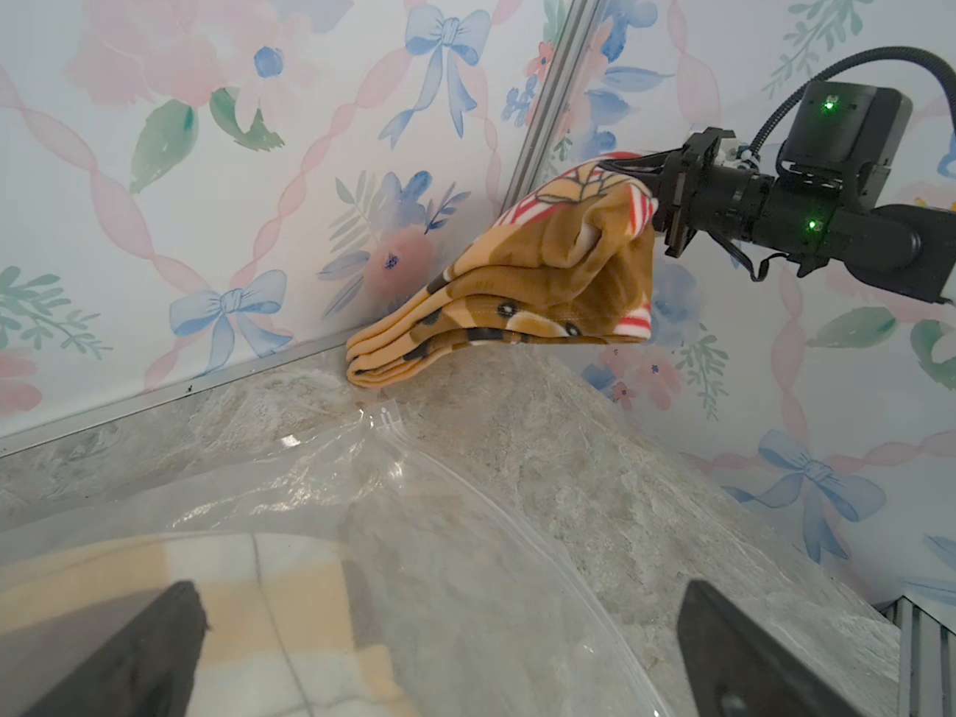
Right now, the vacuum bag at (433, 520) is 18 in from the gripper tips.
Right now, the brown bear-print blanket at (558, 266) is 14 in from the gripper tips.
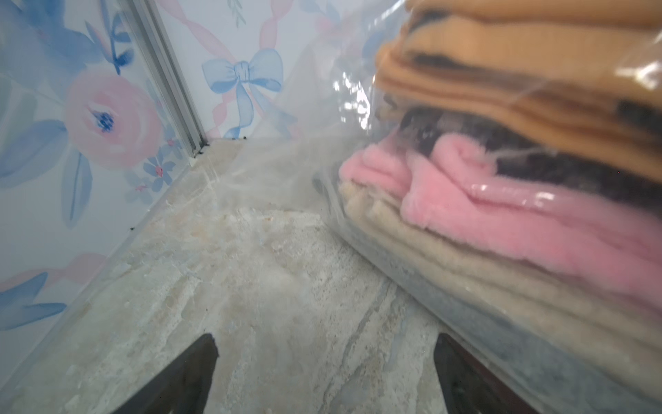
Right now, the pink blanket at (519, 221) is 4 in from the gripper tips.
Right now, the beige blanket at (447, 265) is 3 in from the gripper tips.
